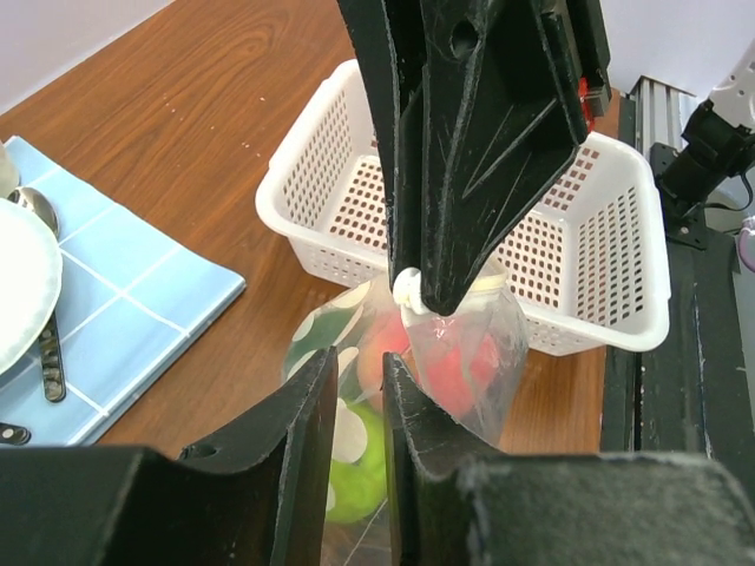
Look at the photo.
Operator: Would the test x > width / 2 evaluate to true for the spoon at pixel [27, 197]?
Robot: No.
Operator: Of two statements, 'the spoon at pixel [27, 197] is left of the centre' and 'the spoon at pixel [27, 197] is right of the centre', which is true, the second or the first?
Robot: The first.
